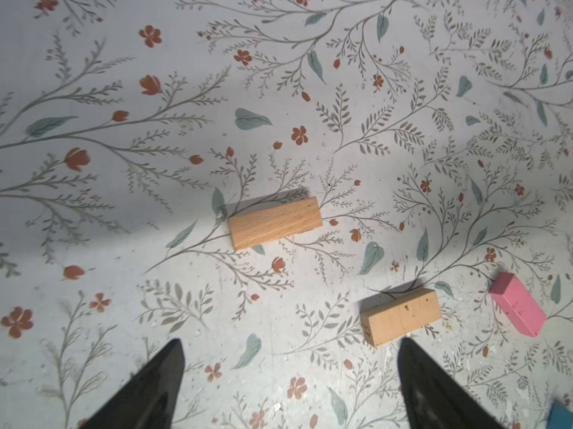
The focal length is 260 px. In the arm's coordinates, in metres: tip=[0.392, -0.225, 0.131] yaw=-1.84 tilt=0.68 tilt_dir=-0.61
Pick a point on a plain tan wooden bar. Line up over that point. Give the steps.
Plain tan wooden bar: at (271, 224)
Going straight down, the gripper lands at: (249, 300)
Gap right in the image ≈ 0.013 m
Gap up in the image ≈ 0.057 m
Image right, in the arm's axes = (cos(yaw), sin(yaw)) = (cos(-1.84), sin(-1.84)) = (-0.266, -0.964)
Image up, in the arm's axes = (-sin(yaw), cos(yaw)) = (0.964, -0.266)
Move = gap right · image right + gap up · image up = 0.013 · (-0.266, -0.964) + 0.057 · (0.964, -0.266) = (0.051, -0.028) m
Goal = tip + move = (0.392, -0.225) + (0.051, -0.028) = (0.443, -0.253) m
Distance to move = √(0.051² + (-0.028)²) = 0.058 m
Lined up to begin with (within 0.02 m)? 0.058 ≥ 0.02, so no
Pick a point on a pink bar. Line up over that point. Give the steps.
Pink bar: at (525, 314)
Going straight down, the gripper lands at: (249, 300)
Gap right in the image ≈ 0.286 m
Gap up in the image ≈ -0.026 m
Image right, in the arm's axes = (cos(yaw), sin(yaw)) = (cos(-1.84), sin(-1.84)) = (-0.266, -0.964)
Image up, in the arm's axes = (-sin(yaw), cos(yaw)) = (0.964, -0.266)
Move = gap right · image right + gap up · image up = 0.286 · (-0.266, -0.964) + (-0.026) · (0.964, -0.266) = (-0.101, -0.269) m
Goal = tip + move = (0.392, -0.225) + (-0.101, -0.269) = (0.291, -0.494) m
Distance to move = √((-0.101)² + (-0.269)²) = 0.287 m
Lined up to begin with (within 0.02 m)? 0.287 ≥ 0.02, so no
